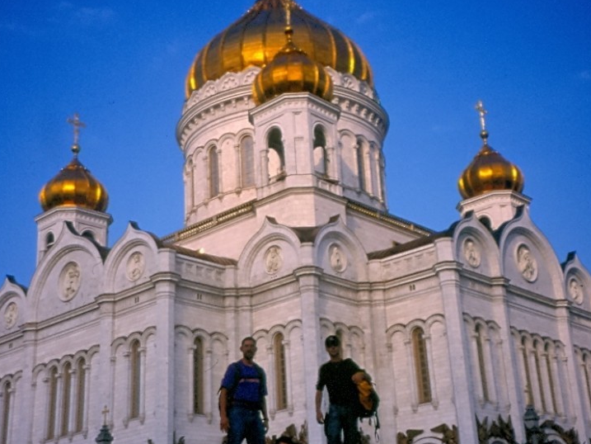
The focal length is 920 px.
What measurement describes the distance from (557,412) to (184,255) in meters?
12.2

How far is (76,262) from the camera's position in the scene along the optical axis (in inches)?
1144

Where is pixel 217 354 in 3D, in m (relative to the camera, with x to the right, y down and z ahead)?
(-2.18, 3.69, 25.71)

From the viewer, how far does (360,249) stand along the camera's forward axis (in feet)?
87.5

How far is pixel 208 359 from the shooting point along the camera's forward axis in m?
25.5

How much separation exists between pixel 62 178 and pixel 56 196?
770 millimetres

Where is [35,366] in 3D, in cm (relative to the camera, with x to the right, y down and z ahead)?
(-809, 451, 2892)

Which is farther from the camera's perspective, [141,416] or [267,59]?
[267,59]

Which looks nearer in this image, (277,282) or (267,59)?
(277,282)

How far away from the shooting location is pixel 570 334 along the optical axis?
2965 centimetres

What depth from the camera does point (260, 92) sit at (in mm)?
29028

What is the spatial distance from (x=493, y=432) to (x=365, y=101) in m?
13.6

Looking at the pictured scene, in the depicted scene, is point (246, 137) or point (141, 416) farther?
point (246, 137)

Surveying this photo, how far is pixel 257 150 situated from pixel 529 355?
34.0ft

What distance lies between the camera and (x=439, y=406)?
2436 centimetres

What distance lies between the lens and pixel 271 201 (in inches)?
1079

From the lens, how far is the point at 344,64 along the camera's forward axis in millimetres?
33348

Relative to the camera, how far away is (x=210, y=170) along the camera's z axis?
107 ft

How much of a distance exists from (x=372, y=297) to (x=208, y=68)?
482 inches

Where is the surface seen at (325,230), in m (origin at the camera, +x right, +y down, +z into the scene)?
(0.86, 0.24, 25.72)

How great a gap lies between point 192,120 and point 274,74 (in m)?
6.11
